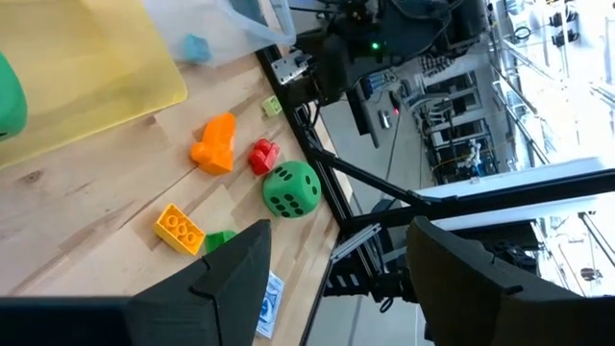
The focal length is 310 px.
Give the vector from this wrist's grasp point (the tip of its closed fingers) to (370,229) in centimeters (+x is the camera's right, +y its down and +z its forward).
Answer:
(13.9, 11.3, 66.1)

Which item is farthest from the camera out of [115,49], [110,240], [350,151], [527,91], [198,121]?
[527,91]

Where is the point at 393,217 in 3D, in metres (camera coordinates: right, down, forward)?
(0.201, 0.101, 0.752)

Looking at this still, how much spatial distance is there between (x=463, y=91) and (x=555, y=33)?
1.33 metres

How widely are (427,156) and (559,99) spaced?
193.4 centimetres

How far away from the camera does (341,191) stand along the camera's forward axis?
2.704 ft

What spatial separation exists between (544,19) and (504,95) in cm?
108.5

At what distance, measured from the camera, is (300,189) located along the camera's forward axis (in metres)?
0.53

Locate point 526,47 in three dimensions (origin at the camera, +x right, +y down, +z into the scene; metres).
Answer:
(3.120, -1.853, 4.449)

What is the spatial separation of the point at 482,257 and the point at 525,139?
18.206 feet

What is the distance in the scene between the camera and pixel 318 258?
0.68 meters

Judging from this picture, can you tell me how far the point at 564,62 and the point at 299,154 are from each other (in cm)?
524.7

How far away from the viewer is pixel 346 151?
311.2cm

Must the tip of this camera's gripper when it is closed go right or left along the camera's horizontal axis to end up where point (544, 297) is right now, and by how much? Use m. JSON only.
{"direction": "right", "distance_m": 0.032}

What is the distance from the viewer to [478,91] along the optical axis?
4713 mm

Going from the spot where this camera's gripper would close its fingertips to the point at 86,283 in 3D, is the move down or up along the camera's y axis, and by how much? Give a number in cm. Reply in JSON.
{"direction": "down", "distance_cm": 8.2}

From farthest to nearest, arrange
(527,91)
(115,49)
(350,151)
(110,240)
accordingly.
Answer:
(527,91) > (350,151) > (115,49) > (110,240)

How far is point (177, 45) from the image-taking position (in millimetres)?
439

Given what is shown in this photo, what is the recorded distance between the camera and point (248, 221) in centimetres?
51.0

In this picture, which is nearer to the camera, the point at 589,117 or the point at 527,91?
the point at 589,117

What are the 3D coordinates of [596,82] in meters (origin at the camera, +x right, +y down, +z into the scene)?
(3.732, -1.222, 4.023)

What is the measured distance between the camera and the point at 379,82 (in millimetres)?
1197

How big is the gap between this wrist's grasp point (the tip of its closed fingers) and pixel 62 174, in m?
0.31

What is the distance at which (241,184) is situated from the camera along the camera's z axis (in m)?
0.52

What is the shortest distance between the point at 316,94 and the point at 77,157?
1.543 ft

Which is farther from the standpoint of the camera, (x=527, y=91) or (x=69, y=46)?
(x=527, y=91)

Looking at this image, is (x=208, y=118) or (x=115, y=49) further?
(x=208, y=118)
